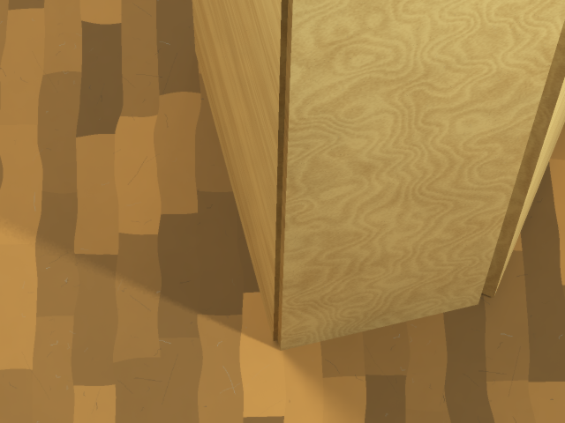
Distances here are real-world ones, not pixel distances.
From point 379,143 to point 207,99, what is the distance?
0.397m

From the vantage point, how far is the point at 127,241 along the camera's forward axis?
1.410m

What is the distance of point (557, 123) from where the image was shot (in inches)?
50.46

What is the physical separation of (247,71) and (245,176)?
171mm

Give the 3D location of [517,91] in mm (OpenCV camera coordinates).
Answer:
(137, -70, 1069)

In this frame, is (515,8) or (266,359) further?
(266,359)

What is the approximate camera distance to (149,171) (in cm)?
143.4

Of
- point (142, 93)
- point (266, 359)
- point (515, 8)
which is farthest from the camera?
point (142, 93)

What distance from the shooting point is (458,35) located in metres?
0.987

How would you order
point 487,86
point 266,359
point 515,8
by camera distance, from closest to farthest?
point 515,8, point 487,86, point 266,359

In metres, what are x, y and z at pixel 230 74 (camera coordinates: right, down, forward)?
(-0.035, -0.093, 1.246)

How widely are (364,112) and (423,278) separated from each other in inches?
11.51

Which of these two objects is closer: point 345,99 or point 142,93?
point 345,99

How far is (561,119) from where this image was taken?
132.5 centimetres

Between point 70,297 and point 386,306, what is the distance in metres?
0.242

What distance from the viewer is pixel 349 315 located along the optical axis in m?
1.343

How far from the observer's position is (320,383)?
136.4 cm

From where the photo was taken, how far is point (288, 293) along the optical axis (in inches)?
50.06

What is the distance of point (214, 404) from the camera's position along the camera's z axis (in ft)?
4.451

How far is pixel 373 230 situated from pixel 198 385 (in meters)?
0.231

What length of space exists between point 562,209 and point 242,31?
40.3 centimetres

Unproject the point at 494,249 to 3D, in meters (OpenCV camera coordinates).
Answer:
(0.153, 0.028, 1.316)
